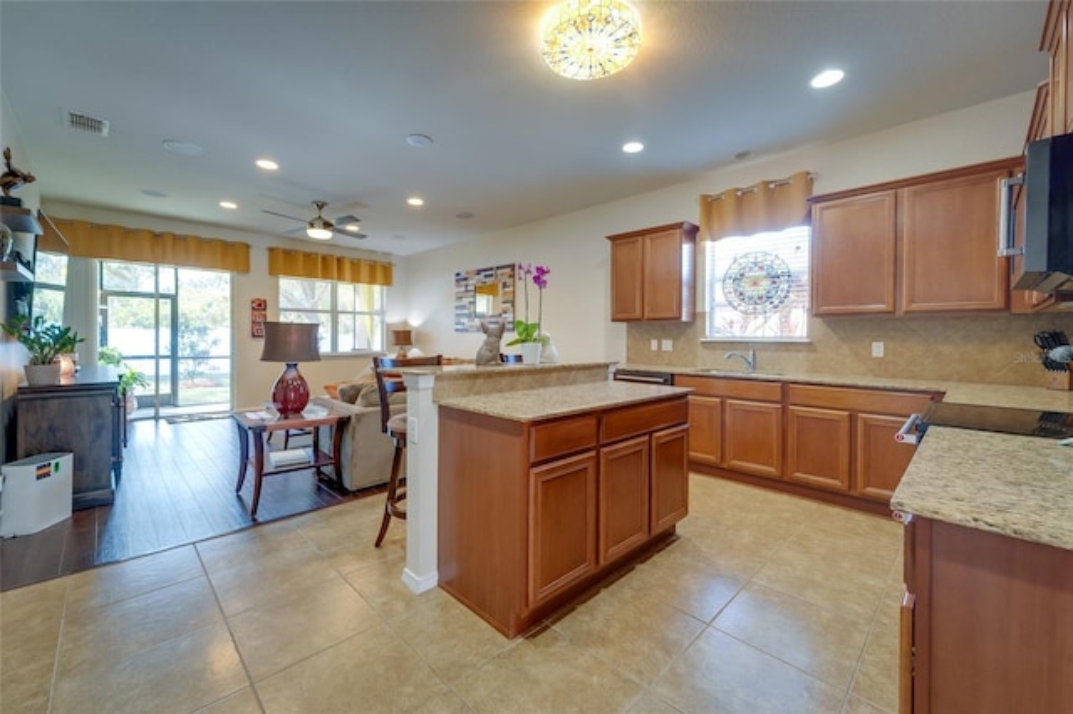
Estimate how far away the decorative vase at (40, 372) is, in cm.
298.2
